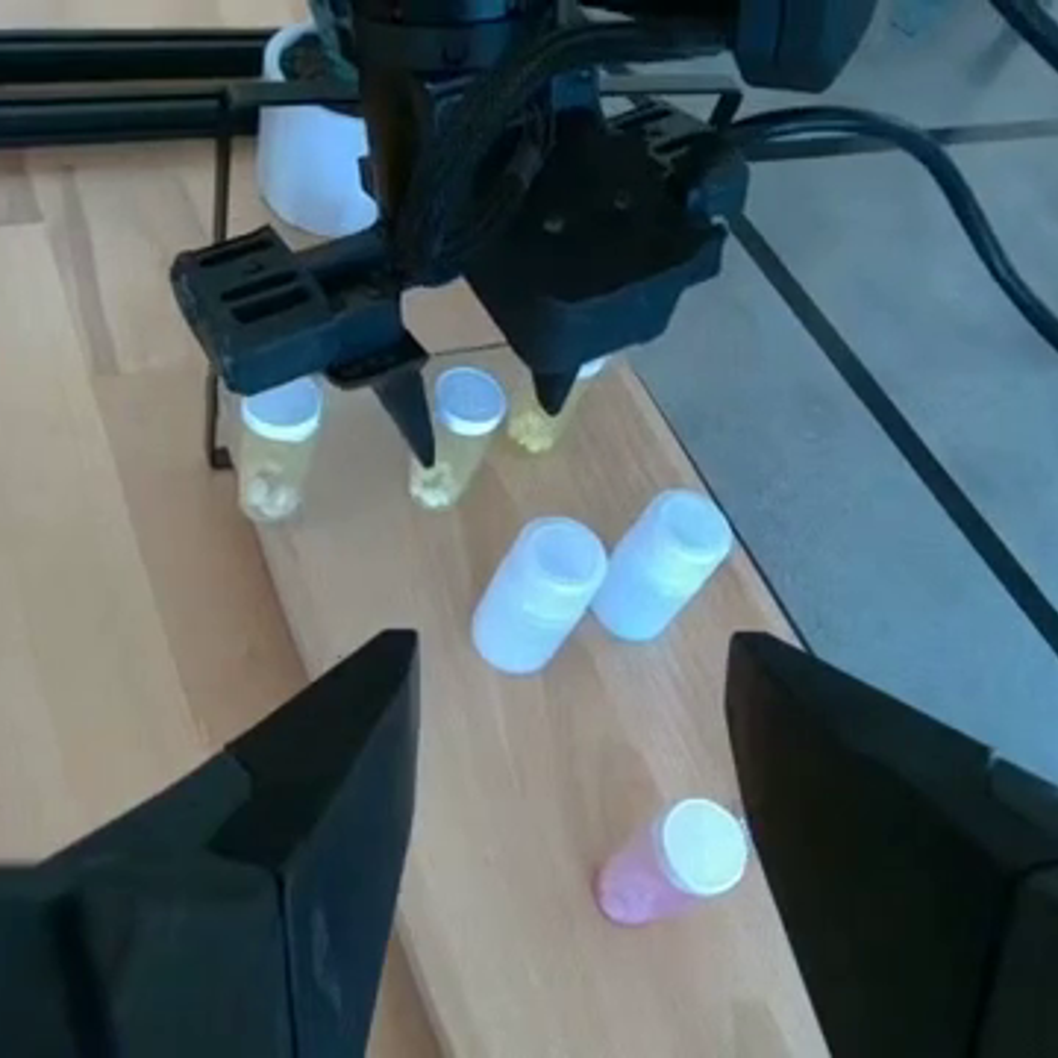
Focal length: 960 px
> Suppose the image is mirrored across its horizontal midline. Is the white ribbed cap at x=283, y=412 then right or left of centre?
left
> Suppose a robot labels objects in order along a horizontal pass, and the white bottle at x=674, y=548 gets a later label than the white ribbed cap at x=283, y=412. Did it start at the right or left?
left
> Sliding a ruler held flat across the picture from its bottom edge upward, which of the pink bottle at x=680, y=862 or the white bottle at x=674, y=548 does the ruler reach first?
the pink bottle
